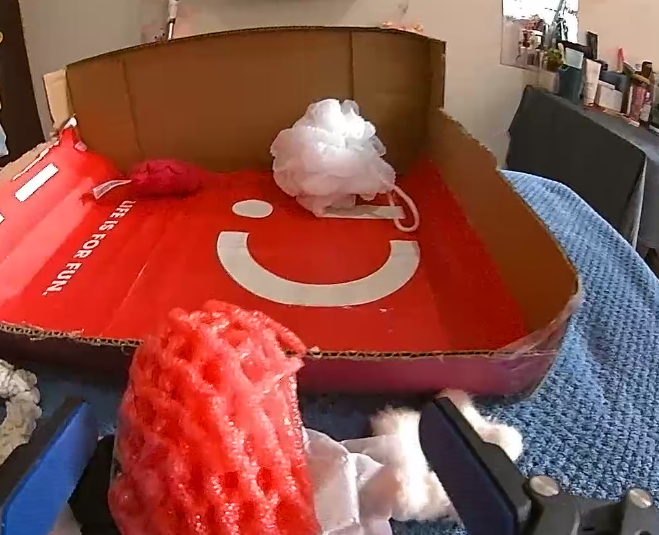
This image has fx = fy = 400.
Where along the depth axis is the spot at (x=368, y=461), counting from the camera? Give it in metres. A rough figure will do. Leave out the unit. 0.13
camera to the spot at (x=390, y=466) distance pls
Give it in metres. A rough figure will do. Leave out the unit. 0.13
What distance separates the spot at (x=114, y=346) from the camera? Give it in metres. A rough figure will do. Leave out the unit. 0.13
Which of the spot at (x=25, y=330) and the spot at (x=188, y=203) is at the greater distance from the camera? spot at (x=188, y=203)
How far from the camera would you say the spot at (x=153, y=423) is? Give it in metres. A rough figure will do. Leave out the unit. 0.09
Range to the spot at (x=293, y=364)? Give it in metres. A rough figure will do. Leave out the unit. 0.10
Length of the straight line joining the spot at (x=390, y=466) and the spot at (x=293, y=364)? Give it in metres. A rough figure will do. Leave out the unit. 0.06
